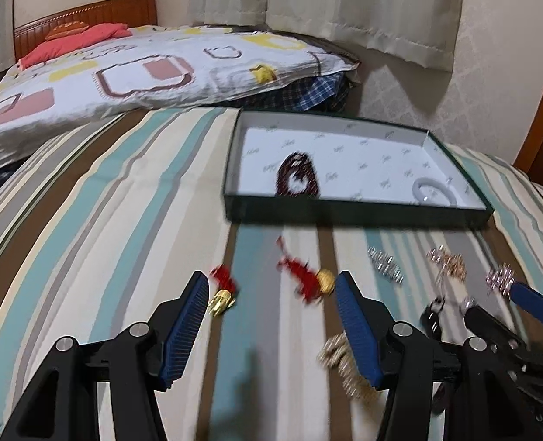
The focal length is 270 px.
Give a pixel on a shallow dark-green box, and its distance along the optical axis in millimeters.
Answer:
(355, 215), 248 millimeters

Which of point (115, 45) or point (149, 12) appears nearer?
point (115, 45)

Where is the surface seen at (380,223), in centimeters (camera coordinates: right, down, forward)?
(11.0, 0.4, 25.8)

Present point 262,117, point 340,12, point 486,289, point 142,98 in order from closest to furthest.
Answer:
point 486,289
point 262,117
point 142,98
point 340,12

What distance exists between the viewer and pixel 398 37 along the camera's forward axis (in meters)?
0.679

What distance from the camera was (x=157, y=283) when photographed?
196 mm

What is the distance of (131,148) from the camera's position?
1.097 ft

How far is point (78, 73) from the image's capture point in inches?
20.67

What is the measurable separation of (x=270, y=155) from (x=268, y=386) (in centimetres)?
27.1

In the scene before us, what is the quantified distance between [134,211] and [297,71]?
28.37 inches

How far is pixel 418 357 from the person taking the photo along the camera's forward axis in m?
0.062

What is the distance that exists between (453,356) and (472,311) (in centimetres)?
10.2

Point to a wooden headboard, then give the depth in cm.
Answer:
(89, 16), 137.0 cm

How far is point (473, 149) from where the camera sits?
28.53 inches

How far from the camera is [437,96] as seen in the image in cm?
73.7

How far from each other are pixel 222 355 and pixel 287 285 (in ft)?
0.245

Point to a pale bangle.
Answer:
(434, 191)

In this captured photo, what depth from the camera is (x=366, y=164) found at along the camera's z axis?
34.9cm

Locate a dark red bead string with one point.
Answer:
[297, 180]

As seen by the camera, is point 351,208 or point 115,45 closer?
point 351,208

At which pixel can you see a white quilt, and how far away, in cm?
(133, 82), 52.0 cm

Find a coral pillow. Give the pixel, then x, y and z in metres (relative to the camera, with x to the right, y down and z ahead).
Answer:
(71, 45), at (-1.385, -1.190, 1.158)

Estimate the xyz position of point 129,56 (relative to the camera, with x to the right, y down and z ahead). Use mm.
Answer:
(-461, -524, 656)
